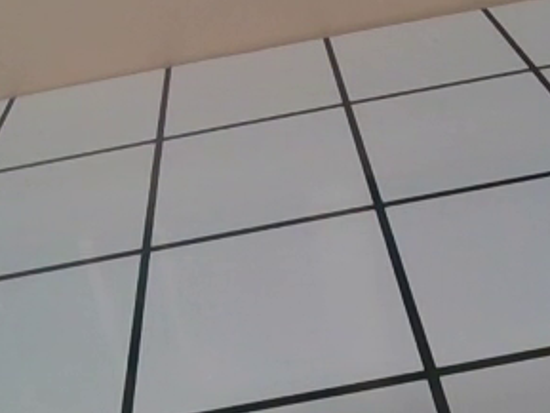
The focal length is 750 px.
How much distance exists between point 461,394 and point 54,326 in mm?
157

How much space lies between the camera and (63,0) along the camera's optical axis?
467 millimetres

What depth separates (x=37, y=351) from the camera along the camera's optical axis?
10.98 inches

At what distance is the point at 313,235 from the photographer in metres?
0.31

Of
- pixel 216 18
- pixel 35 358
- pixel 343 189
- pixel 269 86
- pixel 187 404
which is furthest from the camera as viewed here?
pixel 216 18

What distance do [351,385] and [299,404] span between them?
1.8 cm

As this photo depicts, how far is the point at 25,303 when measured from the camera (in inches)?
12.04

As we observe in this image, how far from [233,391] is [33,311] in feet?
0.34

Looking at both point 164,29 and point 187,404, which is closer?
point 187,404

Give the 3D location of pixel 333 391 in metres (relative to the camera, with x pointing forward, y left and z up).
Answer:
(0.234, -0.019, -0.059)

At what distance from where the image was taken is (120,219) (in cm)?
34.6

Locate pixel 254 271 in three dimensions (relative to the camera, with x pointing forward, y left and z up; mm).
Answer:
(296, 8, -26)

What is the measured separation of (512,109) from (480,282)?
13.3cm

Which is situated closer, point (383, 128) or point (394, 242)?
point (394, 242)

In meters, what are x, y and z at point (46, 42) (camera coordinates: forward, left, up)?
(0.480, 0.137, 0.097)

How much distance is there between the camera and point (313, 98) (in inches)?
16.42

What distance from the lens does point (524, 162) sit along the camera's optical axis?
1.066ft

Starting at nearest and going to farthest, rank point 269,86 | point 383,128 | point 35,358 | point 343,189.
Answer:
point 35,358 < point 343,189 < point 383,128 < point 269,86

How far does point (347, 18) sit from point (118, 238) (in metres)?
0.23

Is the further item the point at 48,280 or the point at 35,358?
the point at 48,280

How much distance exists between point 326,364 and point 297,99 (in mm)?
205

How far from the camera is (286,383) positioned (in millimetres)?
241

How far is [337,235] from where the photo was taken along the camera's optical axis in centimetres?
30.5
